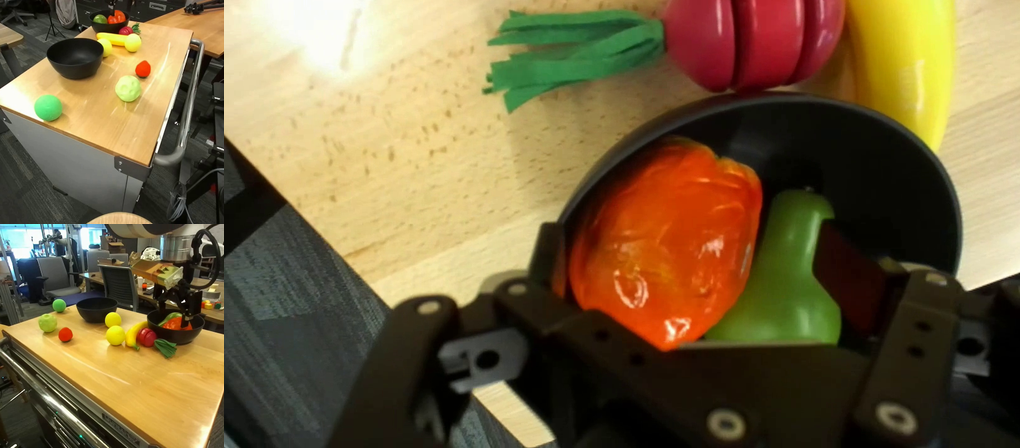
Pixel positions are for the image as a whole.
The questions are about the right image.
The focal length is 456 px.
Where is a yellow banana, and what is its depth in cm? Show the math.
Location: (908, 68)
Endpoints: (842, 68), (953, 76)
Size in the image = √((953 − 842)² + (76 − 68)²) = 111 px
True size ≈ 4.3 cm
Distance from the camera = focal length × true size / size in the image = 456 × 4.3 / 111 = 17.7 cm
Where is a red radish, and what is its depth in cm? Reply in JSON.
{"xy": [770, 43], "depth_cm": 15.2}
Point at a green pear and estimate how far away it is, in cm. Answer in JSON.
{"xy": [792, 274], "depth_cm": 19.4}
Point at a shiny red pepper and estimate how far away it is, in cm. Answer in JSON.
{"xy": [665, 242], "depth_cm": 16.3}
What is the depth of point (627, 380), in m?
0.076
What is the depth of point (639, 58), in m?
0.178
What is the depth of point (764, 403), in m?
0.081
